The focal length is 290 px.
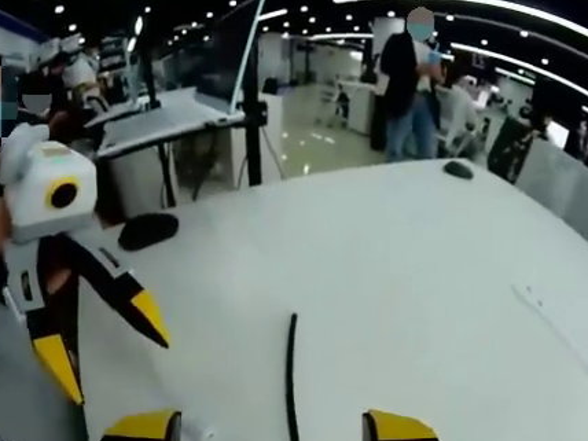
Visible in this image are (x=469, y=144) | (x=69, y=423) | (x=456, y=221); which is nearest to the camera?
(x=69, y=423)

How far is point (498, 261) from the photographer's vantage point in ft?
1.388

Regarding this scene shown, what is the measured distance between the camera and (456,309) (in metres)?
0.323

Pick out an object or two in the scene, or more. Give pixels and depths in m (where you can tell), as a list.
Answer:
- cable (291, 416)
- gland (205, 433): 0.183 m

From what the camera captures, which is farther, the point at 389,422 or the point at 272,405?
the point at 272,405

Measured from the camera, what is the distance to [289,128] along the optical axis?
3932 mm

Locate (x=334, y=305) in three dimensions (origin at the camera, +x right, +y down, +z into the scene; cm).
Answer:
(4.8, 9.6, 32.2)

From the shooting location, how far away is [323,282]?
35.5 cm

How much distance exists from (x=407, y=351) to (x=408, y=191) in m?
0.434

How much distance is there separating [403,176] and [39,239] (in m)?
0.734

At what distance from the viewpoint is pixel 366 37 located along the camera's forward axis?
15.617 ft

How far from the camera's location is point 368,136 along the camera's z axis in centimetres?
370.7

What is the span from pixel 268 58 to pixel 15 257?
233.17 inches

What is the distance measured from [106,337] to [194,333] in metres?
0.106

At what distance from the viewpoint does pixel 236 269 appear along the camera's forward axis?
0.366 meters

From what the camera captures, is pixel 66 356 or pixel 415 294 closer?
pixel 66 356

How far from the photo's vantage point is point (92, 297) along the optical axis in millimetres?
304

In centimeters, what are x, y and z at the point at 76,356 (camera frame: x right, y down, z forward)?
(-24.5, 14.4, 23.3)
